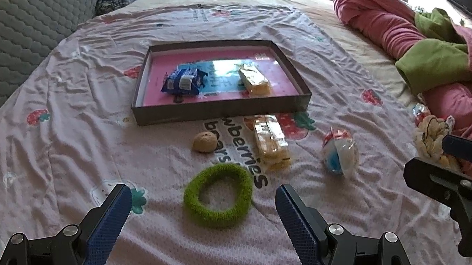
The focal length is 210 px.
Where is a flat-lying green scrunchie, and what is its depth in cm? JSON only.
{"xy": [204, 216], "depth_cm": 19.9}
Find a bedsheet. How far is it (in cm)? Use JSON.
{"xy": [65, 138], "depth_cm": 29.6}
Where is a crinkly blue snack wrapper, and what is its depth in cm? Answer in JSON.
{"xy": [185, 81], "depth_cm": 36.1}
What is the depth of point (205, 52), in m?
0.478
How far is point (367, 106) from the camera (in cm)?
33.7
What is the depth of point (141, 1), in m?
1.071
